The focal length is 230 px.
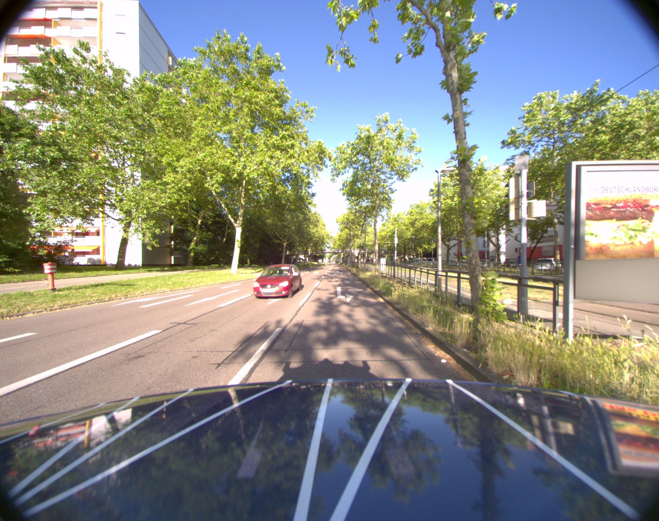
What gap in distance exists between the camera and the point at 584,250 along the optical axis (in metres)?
3.16

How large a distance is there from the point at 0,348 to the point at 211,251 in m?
34.4

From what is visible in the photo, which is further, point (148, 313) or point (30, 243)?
point (30, 243)

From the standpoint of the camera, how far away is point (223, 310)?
337 inches

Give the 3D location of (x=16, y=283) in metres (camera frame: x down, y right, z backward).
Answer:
(1.06, -16.83, -12.41)

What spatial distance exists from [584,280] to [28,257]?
26001mm

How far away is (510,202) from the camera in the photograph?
5.80 m

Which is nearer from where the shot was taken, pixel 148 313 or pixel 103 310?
pixel 148 313

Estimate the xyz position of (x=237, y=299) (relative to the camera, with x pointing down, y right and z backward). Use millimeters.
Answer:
(1707, -4344, -10805)

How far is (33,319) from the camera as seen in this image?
7.50m

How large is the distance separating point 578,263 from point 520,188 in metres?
3.24

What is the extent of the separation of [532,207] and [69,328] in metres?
12.5

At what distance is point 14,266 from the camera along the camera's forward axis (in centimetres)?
1370

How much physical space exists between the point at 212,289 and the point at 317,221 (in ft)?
84.8

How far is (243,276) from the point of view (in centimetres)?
2185

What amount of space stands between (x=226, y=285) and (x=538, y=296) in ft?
56.8

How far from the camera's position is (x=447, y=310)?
6.24 meters

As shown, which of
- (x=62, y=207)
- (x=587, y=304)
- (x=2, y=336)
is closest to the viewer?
(x=587, y=304)

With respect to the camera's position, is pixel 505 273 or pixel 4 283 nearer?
pixel 4 283

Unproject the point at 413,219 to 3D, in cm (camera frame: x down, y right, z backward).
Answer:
(-776, 1469, -4123)

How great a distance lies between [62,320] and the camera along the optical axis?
24.2 ft

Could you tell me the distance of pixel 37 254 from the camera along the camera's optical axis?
16.2 m

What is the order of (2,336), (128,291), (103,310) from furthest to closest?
(128,291) > (103,310) > (2,336)
